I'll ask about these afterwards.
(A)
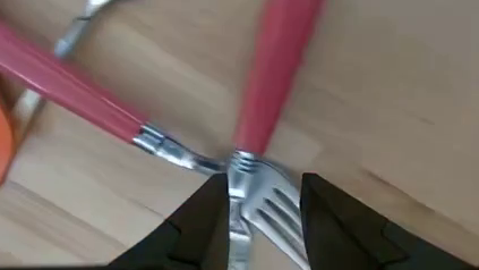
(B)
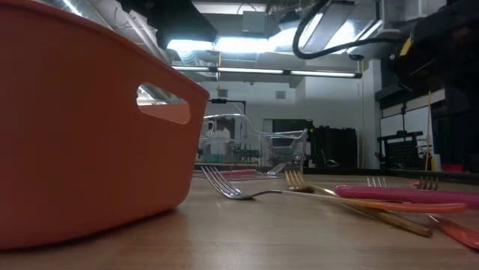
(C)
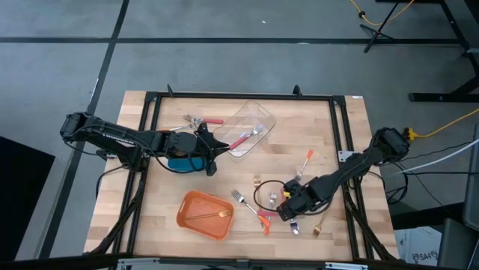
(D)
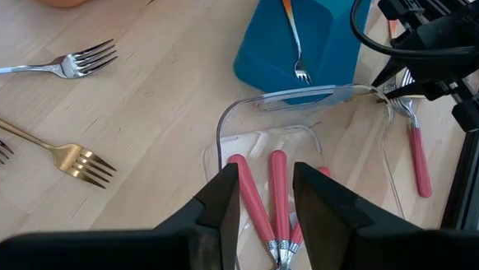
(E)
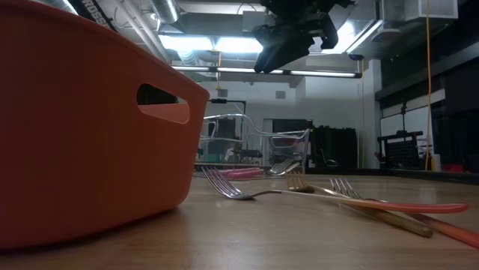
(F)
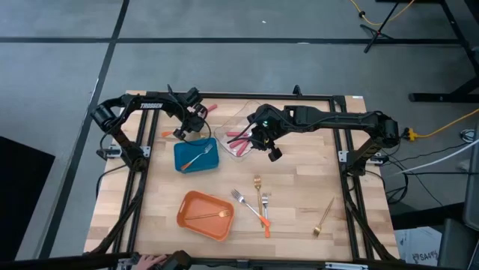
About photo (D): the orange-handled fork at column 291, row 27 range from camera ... 35.5 cm
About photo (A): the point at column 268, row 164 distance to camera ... 14.1 cm
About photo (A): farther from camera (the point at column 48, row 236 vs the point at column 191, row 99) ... The point at column 48, row 236
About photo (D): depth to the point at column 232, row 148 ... 30.2 cm
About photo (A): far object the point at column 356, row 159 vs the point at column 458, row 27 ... The point at column 356, row 159
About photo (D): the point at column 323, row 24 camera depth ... 37.7 cm
